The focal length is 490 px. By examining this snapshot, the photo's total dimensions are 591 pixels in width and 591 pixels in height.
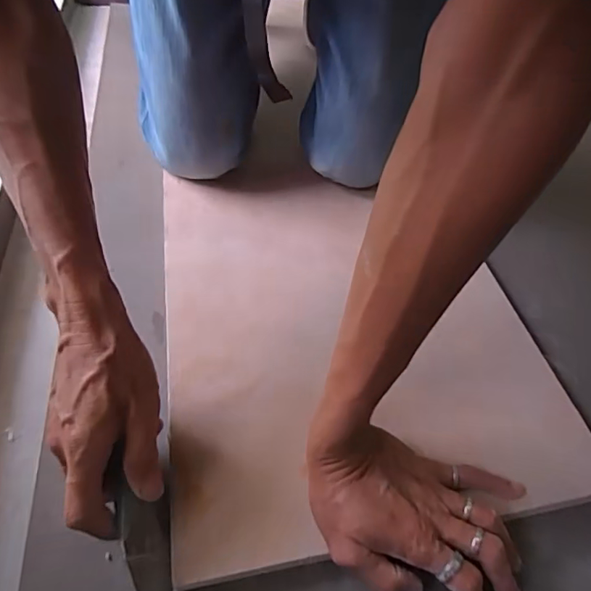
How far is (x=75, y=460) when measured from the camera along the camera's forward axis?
0.300 meters

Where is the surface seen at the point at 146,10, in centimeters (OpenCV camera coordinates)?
(-14.1, -27.2, 48.2)

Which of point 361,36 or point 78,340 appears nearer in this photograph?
point 78,340

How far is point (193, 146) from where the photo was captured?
0.540 meters

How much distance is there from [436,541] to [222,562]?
14.3cm

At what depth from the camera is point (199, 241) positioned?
1.756 ft

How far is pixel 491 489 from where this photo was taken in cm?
34.6

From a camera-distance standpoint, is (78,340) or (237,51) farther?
(237,51)

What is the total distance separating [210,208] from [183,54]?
0.158 metres

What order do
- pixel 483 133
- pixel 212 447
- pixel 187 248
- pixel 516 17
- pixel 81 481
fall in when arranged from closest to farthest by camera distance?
pixel 516 17, pixel 483 133, pixel 81 481, pixel 212 447, pixel 187 248

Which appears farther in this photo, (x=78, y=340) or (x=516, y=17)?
(x=78, y=340)

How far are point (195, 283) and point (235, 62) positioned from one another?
0.784ft

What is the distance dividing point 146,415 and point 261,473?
0.103 metres

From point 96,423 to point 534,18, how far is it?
0.991 feet

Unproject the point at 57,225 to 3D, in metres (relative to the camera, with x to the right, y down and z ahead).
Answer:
(-0.151, -0.044, 0.322)

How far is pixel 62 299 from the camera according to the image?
1.074 feet

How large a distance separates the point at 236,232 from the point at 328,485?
0.310 m

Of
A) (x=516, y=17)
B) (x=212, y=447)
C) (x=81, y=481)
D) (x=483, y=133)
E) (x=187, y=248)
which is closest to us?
(x=516, y=17)

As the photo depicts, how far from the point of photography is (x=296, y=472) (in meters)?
0.371

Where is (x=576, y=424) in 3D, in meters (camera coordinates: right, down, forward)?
(0.238, 0.109, 0.397)

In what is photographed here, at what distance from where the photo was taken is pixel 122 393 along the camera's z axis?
0.315m

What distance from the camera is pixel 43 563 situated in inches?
13.09

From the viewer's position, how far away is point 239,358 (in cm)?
43.1
